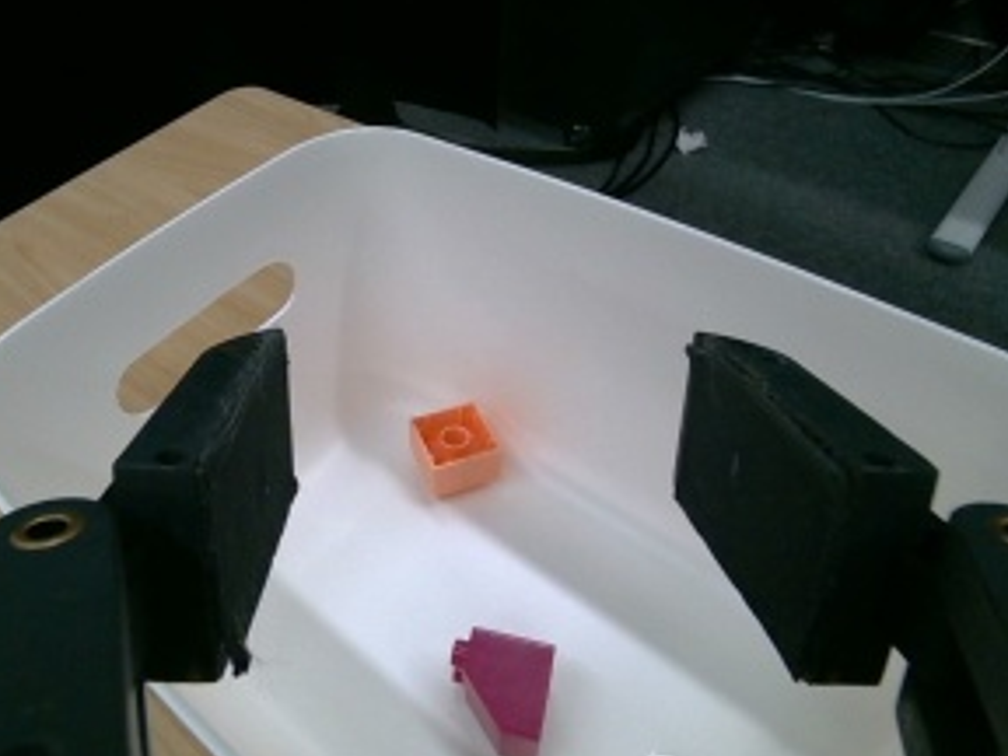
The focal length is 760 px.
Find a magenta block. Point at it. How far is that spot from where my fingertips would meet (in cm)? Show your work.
Where the fingertips would meet: at (485, 407), depth ≈ 11.2 cm
Magenta block: at (509, 691), depth ≈ 25.1 cm
Ahead = object depth - fingertip depth = 25.1 - 11.2 = 13.9 cm
Right of the fingertips ≈ 1.9 cm
Down from the fingertips ≈ 10.2 cm
Straight-line distance = √(ahead² + right² + down²) = √(13.9² + 1.9² + 10.2²) = 17.3 cm
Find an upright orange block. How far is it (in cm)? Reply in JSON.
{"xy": [460, 449], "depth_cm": 32.9}
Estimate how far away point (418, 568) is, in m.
0.315
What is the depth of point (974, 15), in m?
1.665
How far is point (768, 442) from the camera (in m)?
0.081
